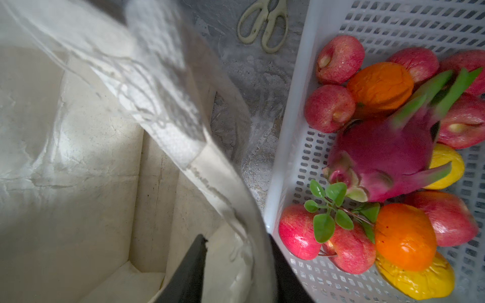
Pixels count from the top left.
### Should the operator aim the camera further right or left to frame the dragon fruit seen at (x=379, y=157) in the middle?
right

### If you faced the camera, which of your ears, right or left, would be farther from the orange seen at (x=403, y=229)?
right

